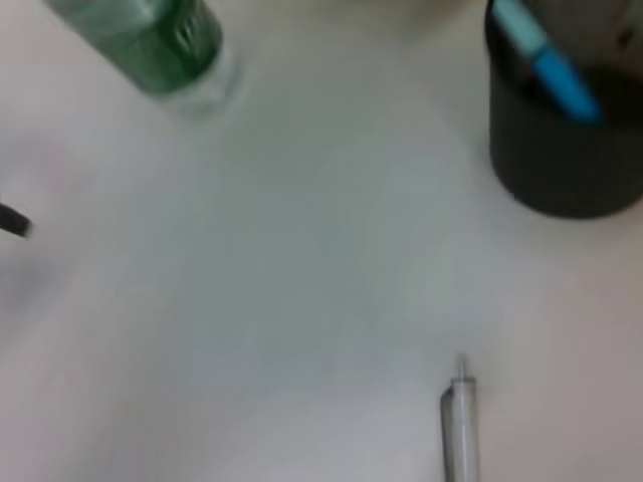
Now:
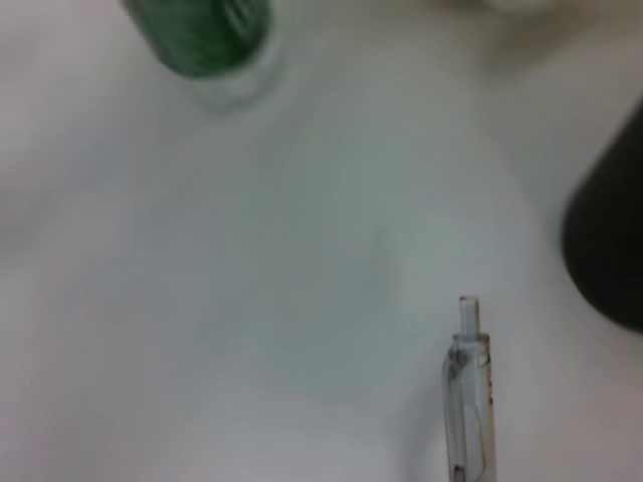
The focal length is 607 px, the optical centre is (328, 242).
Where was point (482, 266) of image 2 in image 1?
[428, 199]
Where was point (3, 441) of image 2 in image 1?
[74, 415]
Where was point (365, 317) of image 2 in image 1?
[339, 261]
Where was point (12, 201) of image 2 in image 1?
[48, 227]
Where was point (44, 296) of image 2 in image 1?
[86, 297]
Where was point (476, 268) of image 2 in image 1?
[423, 202]
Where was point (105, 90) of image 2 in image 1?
[103, 123]
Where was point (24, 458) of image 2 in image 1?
[92, 425]
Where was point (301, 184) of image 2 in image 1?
[271, 164]
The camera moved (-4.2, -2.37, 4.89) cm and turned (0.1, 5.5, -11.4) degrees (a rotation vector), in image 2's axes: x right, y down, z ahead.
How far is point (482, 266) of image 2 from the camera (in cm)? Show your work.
Same point in image 1: (428, 199)
Lens distortion: small
Corrected for the turn = (428, 199) rotated by (-0.1, -5.5, 11.4) degrees = (376, 215)
Shift in x = 376 - 482 = -106 px
Pixels from centre = 376 - 328 = 48 px
Depth = (focal length × move right - pixels from centre × move ahead) / shift = (607 × (-4.2) - 48 × 4.89) / (-106) = (-2549.4 - 234.72) / (-106) = -2784.12 / (-106) = 26.3 cm
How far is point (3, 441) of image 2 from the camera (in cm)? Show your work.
Same point in image 1: (74, 415)
Lens distortion: small
Corrected for the turn = (74, 415) rotated by (-0.1, -5.5, 11.4) degrees = (-29, 362)
Shift in y = 362 - 441 = -79 px
Pixels from centre = 362 - 242 = 120 px
Depth = (focal length × move down - pixels from centre × move ahead) / shift = (607 × (-2.37) - 120 × 4.89) / (-79) = (-1438.59 - 586.8) / (-79) = -2025.39 / (-79) = 25.6 cm
